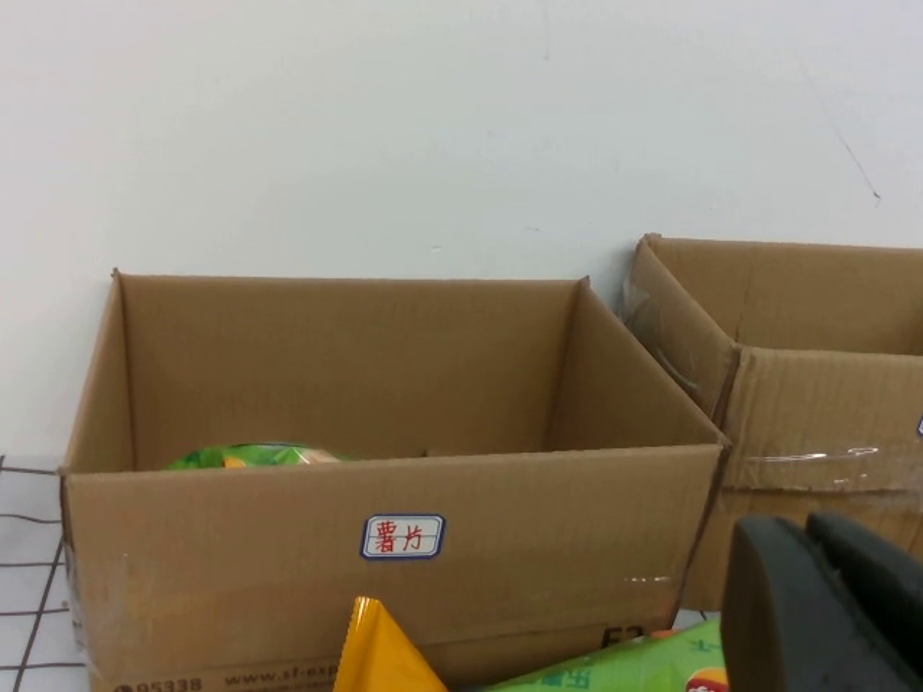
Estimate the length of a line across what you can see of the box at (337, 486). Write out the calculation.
Physical span ≈ 30.4 cm
Edges: (64, 482), (708, 492)
Span in the image = sqrt((708 - 64)^2 + (492 - 482)^2) = 644 px
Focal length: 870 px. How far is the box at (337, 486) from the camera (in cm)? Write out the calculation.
Depth = focal length * physical span / span in the image = 870 * 30.4 / 644 = 41.1 cm
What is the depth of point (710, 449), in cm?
44.2
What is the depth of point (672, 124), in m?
0.587
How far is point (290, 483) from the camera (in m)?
0.377
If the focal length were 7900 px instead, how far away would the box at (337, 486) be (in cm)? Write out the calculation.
Depth = focal length * physical span / span in the image = 7900 * 30.4 / 644 = 372.9 cm
